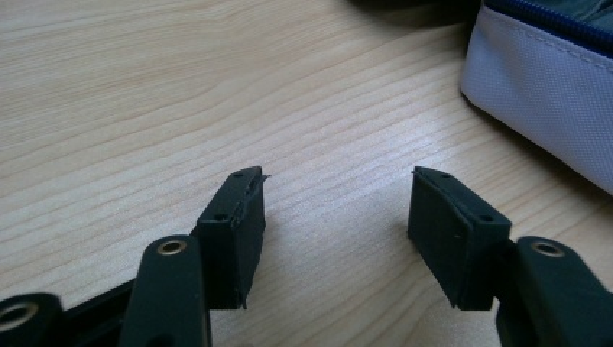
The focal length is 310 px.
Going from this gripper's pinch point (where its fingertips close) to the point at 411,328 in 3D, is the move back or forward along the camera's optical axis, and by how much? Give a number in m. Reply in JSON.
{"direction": "back", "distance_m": 0.021}

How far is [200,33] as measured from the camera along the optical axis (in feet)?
0.539

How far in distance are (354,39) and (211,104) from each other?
0.081 meters

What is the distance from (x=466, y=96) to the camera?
0.455 ft

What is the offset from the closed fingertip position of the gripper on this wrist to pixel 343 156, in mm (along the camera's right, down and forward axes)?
(5, -14, 11)

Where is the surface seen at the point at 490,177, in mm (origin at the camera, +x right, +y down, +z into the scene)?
(70, 1, 119)

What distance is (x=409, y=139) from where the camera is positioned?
129 millimetres

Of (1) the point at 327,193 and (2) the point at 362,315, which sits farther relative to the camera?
(1) the point at 327,193

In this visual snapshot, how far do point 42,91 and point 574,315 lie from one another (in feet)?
0.649

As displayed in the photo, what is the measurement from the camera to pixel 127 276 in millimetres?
100

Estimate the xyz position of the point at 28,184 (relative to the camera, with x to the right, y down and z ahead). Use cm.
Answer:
(-10.6, 0.4, 11.8)

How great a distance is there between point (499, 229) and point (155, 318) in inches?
2.62

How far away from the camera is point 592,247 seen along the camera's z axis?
0.105 metres

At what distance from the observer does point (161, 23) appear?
16.9cm

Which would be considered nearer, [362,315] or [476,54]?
[362,315]

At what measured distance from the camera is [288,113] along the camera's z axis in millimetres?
136

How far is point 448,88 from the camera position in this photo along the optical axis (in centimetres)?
14.3

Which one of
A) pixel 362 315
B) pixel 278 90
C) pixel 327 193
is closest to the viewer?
pixel 362 315

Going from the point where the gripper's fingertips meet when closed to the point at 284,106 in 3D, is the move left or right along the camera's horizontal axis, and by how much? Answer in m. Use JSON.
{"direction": "left", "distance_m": 0.020}

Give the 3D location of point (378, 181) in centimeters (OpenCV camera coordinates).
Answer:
(2.7, 0.3, 11.9)

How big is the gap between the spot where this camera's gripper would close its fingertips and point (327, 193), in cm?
0.3

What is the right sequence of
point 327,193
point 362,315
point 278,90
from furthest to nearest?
point 278,90
point 327,193
point 362,315

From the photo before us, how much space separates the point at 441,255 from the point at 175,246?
6.2 centimetres

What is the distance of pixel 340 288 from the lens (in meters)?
0.099

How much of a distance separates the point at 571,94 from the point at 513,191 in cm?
3.7

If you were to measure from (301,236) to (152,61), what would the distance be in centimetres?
11.6
